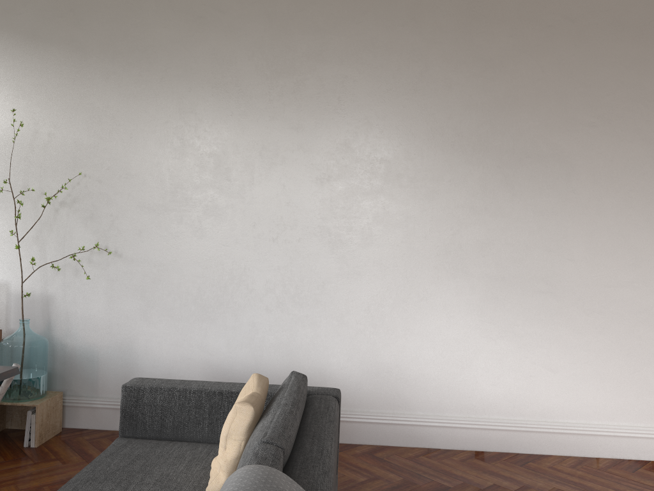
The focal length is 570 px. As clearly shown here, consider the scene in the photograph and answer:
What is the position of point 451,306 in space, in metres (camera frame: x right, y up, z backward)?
(0.92, -0.36, -4.19)

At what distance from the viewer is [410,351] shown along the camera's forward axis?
421 centimetres

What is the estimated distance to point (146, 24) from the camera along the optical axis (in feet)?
13.9

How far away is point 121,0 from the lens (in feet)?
13.9

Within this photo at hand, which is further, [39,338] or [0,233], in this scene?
[0,233]

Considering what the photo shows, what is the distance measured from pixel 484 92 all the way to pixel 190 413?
2.98 metres

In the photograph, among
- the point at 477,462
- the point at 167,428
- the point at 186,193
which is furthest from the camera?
the point at 186,193

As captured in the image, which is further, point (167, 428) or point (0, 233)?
point (0, 233)

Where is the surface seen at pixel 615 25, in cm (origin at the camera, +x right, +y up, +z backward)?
(208, 167, -408)

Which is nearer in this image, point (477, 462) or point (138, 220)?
point (477, 462)

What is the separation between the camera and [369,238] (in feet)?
13.8

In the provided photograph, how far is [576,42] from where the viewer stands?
13.4 feet

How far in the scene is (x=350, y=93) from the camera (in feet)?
13.7

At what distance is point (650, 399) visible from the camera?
163 inches

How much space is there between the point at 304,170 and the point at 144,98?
1.32 m

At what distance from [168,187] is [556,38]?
305cm

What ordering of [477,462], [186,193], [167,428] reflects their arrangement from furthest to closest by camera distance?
[186,193]
[477,462]
[167,428]

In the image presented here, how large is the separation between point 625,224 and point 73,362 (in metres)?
4.24

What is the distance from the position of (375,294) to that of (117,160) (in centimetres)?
218

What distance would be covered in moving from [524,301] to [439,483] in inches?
57.1

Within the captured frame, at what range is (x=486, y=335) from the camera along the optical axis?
4.18 m

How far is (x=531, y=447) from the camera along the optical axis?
4.17 m

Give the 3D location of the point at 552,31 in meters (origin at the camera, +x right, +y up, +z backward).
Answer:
(1.63, 1.64, -4.10)
